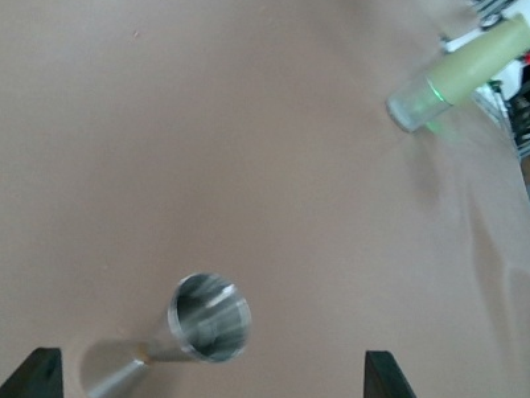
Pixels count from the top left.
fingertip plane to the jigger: 12 cm.
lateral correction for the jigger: Left.
